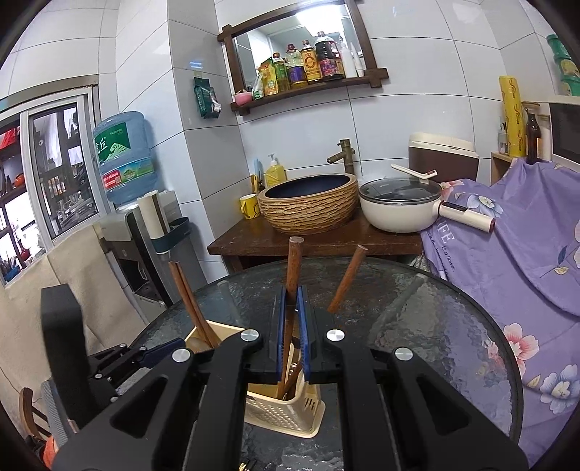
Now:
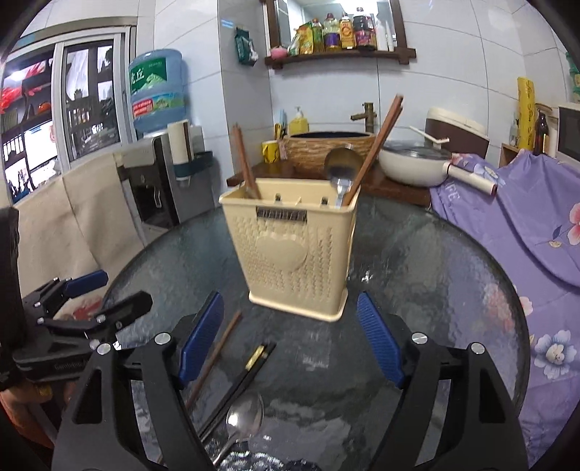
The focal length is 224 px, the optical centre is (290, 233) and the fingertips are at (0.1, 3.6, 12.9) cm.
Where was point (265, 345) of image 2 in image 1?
[247, 461]
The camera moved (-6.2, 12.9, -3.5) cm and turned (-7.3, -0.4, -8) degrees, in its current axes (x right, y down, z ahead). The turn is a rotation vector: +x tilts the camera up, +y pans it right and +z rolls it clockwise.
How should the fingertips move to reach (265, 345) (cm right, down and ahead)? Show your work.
Match in image 1: (247, 461)
Lens distortion: too large to triangulate
Depth ≈ 23.9 cm
Right of the camera ≈ -2.9 cm
Down from the camera ≈ 13.1 cm
From the fingertips = (right, down, depth) - fingertips = (-2.9, 13.1, 23.9) - (0.1, 3.6, 12.9) = (-3.0, 9.5, 11.0) cm
Would closing now pinch that exact spot? no
